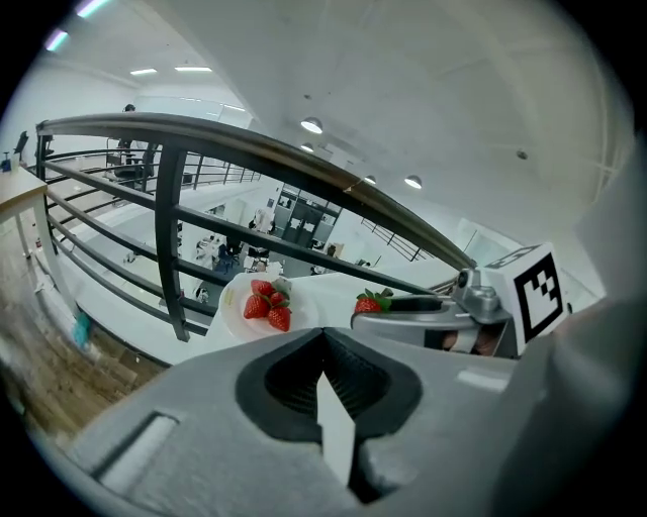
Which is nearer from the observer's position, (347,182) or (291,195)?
(347,182)

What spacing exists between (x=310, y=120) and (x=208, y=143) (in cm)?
360.0

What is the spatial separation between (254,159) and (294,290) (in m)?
0.283

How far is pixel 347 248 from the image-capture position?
846.0 cm

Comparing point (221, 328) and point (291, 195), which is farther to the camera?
point (291, 195)

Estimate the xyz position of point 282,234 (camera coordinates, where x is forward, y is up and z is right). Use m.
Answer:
(7.858, 1.126, -2.136)

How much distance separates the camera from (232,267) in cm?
488.5

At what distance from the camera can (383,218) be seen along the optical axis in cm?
38.1

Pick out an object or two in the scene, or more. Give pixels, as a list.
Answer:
- dark railing (168,242)

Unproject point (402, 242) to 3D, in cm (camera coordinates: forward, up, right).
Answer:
(556.1, 51.7, 311.8)

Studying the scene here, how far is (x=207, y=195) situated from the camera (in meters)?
2.599

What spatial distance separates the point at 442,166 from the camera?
323.5 cm

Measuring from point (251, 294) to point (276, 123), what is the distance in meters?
6.121

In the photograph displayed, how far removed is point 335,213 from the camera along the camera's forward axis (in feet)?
25.480

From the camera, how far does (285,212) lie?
24.219 ft

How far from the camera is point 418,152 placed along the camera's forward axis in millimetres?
3377

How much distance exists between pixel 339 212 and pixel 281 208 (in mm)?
2941

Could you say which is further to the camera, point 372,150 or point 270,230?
point 270,230
